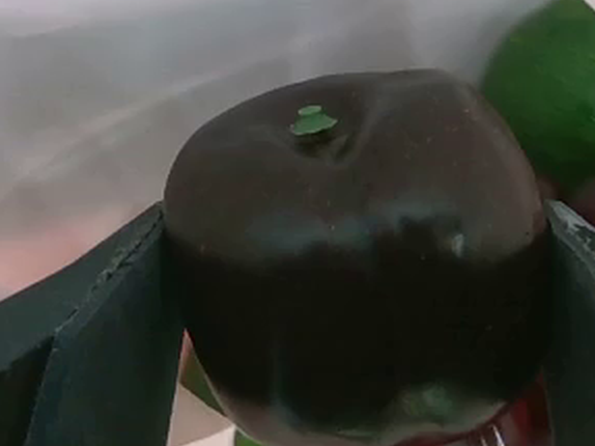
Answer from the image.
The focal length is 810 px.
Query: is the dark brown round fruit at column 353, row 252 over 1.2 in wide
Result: yes
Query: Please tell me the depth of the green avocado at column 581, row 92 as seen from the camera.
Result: ~7.1 in
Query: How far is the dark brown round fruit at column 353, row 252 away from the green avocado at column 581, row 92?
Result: ~3.6 in
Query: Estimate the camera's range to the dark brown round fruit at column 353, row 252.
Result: ~4.3 in
